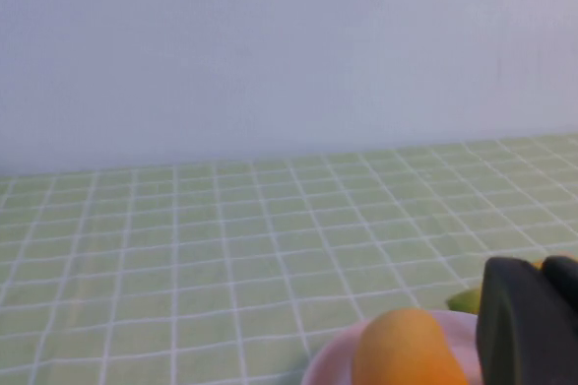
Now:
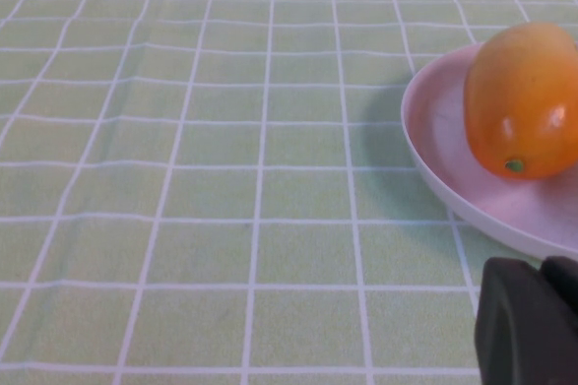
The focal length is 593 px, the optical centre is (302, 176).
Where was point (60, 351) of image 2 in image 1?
out of view
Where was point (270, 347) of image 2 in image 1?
out of view
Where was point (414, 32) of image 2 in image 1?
[305, 307]
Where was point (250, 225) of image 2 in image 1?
out of view
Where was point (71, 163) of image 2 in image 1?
out of view
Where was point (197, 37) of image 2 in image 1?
[103, 344]
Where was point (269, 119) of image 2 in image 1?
out of view
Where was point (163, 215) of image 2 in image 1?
out of view
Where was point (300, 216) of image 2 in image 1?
out of view
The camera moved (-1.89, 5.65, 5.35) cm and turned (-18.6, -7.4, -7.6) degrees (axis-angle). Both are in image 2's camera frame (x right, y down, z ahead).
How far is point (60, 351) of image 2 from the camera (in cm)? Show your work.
In image 1: out of view, so can't triangulate
Depth ~ 24.1 cm
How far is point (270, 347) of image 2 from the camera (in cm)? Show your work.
In image 1: out of view, so can't triangulate
Depth ~ 24.1 cm
